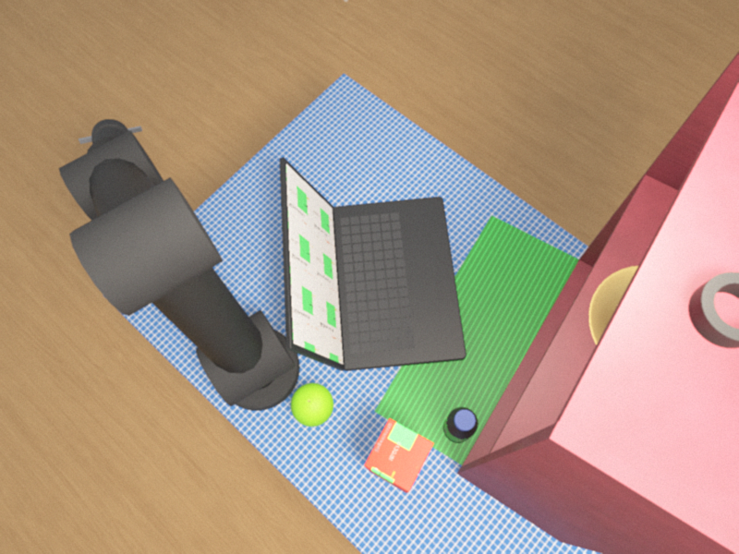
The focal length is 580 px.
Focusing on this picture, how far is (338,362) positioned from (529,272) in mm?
385

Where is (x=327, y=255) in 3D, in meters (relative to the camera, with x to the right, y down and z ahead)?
(-0.075, -0.038, 1.033)

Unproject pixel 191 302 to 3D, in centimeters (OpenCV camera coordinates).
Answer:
(-20.9, 3.0, 68.4)

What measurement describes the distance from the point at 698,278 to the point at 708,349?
51 mm

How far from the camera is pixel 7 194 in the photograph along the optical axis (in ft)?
6.29

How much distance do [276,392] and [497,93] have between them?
1.42 meters

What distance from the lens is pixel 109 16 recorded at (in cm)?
217.2

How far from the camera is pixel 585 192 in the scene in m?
1.83

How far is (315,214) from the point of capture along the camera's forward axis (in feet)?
3.34

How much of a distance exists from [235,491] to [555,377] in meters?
1.14

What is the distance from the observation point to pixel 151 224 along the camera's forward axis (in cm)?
59.1

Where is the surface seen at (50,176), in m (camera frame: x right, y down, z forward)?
(-1.060, -0.333, 1.934)

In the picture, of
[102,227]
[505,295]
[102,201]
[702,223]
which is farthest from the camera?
[505,295]

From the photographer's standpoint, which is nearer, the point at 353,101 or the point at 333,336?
the point at 333,336

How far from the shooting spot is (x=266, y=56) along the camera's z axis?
6.805 feet

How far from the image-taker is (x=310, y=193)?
3.345 feet

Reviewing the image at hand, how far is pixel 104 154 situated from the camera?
33.80 inches

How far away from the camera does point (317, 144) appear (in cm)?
118.1

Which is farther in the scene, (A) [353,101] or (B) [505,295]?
(A) [353,101]

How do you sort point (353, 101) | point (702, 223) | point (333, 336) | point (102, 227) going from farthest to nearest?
point (353, 101) → point (333, 336) → point (102, 227) → point (702, 223)

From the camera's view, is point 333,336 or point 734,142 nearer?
point 734,142

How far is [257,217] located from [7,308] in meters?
1.11

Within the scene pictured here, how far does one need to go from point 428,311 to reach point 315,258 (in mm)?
222
